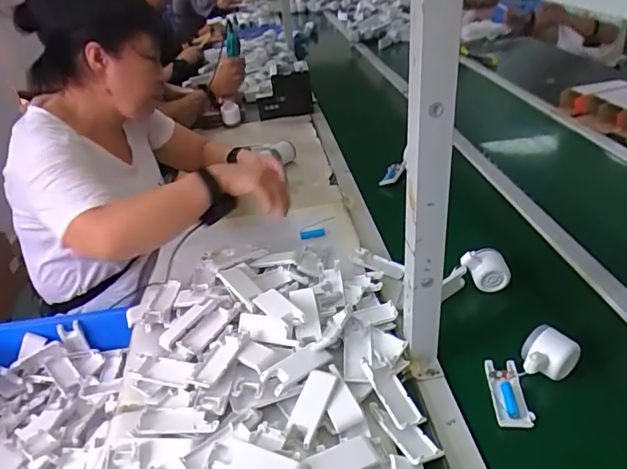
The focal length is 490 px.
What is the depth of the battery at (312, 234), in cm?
99.6
